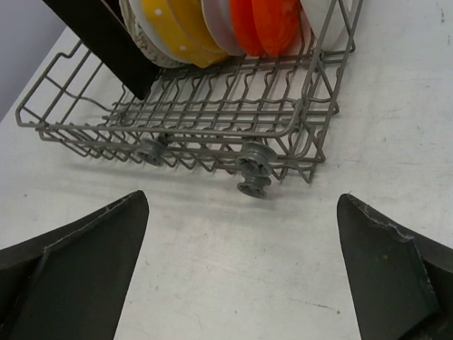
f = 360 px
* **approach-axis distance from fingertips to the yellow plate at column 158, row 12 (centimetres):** 27.7
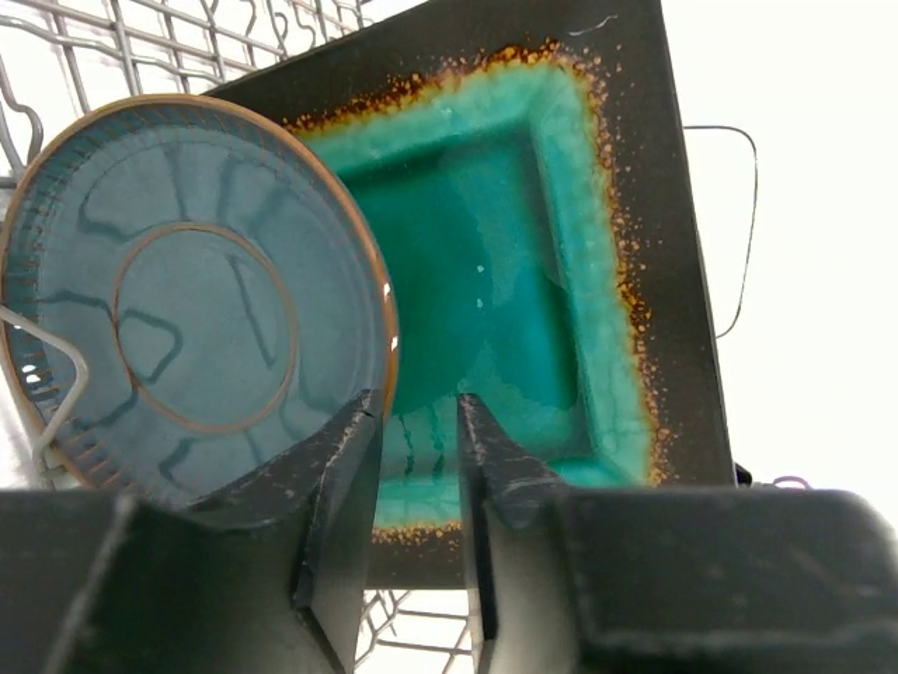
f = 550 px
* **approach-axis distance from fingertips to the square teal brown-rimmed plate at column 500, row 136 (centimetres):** 8.8
